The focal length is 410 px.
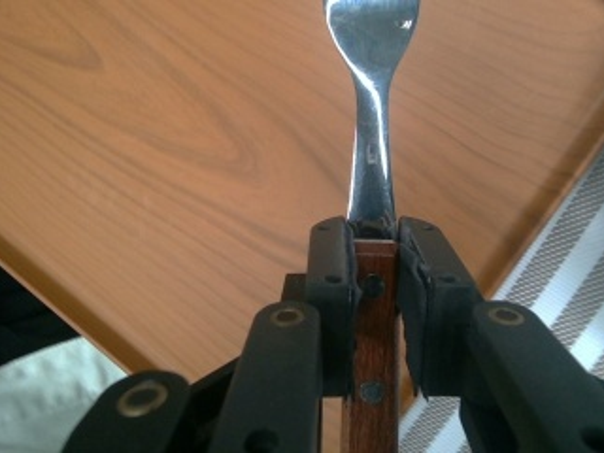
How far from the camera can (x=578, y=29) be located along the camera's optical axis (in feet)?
0.526

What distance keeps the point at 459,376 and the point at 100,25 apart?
9.77 inches

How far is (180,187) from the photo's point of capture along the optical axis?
0.711 feet

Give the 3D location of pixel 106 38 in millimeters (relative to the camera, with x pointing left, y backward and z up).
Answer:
(104, -229, 101)

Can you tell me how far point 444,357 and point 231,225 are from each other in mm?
150

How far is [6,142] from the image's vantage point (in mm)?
248

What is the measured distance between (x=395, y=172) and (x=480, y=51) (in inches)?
2.52

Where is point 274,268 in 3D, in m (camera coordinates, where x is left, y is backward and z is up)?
(0.013, -0.201, -0.021)

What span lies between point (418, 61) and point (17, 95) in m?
0.222

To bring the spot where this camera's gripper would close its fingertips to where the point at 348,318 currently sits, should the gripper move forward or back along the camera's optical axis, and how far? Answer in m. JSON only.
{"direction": "back", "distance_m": 0.038}

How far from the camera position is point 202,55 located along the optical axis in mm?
213

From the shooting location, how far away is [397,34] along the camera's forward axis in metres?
0.089

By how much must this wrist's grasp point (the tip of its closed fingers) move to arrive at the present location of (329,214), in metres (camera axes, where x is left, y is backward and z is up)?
(0.005, -0.082, 0.012)

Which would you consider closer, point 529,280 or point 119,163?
point 529,280

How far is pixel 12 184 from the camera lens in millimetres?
247

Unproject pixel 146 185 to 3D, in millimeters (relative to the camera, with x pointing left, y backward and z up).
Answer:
(81, -223, 21)

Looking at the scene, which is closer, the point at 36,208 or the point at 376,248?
the point at 376,248

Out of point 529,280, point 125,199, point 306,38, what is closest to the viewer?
point 529,280

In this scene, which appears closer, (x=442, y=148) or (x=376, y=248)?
(x=376, y=248)

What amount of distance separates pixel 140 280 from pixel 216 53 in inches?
4.85

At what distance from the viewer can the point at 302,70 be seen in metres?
0.198

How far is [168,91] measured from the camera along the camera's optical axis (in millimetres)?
219

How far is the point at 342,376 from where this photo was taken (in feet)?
0.246

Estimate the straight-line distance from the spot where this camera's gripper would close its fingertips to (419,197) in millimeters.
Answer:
80

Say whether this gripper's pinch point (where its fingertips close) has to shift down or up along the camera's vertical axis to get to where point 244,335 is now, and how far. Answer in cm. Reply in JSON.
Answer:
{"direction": "down", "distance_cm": 4.7}

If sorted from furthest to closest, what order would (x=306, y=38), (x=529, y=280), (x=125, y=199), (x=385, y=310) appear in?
1. (x=125, y=199)
2. (x=306, y=38)
3. (x=529, y=280)
4. (x=385, y=310)

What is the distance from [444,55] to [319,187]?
8.2 centimetres
